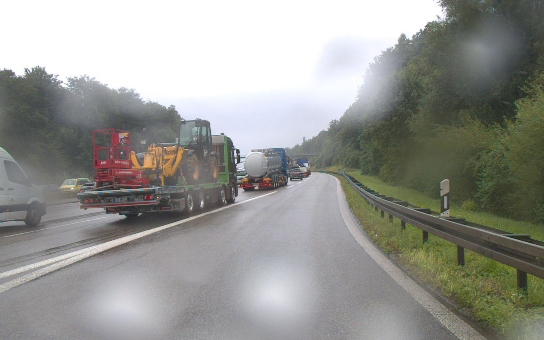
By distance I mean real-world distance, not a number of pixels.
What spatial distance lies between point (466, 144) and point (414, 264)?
48.6 feet

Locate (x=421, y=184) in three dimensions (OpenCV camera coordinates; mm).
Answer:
(10696, 969, 35697)

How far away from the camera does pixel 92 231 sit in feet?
49.7

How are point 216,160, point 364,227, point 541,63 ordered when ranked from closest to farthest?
1. point 364,227
2. point 216,160
3. point 541,63

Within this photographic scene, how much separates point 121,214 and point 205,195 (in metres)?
5.37

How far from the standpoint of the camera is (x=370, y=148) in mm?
71291

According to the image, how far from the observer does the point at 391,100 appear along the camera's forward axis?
4457 cm

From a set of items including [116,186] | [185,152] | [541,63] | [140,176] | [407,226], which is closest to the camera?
[407,226]

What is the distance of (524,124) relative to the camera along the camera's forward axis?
1362cm

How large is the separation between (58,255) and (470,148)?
17.5 meters

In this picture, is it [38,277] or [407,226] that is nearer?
[38,277]

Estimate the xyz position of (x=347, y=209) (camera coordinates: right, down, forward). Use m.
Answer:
(2.95, 1.48, 19.38)

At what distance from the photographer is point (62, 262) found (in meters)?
8.26

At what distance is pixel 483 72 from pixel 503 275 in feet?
90.0

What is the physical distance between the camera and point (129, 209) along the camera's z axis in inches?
629

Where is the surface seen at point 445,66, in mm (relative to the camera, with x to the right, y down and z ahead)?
(10165, -5804, 29214)

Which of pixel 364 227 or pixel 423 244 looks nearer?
pixel 423 244

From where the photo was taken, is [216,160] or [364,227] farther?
[216,160]

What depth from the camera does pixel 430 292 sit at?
633 cm

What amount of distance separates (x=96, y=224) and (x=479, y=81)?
26.0m

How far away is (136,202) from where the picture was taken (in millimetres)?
14820

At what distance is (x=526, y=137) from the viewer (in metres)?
15.3

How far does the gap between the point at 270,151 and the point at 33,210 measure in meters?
26.0
